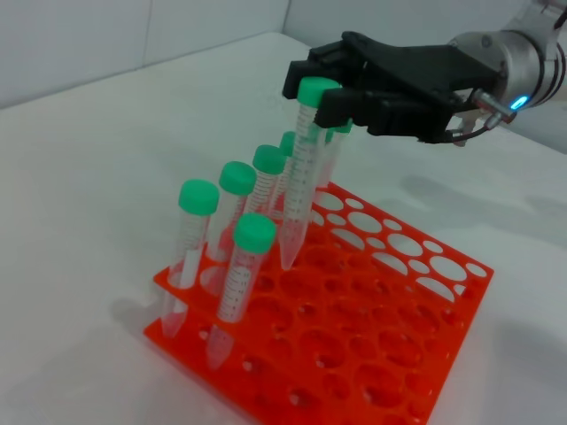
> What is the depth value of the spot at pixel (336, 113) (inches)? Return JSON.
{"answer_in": 12.2}
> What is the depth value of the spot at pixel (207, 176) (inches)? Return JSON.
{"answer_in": 20.8}
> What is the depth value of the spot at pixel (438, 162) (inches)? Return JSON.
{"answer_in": 27.9}
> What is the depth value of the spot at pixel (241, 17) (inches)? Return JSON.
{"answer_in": 33.7}
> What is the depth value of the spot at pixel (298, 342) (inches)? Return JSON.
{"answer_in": 12.1}
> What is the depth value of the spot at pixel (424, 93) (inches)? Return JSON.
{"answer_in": 12.4}
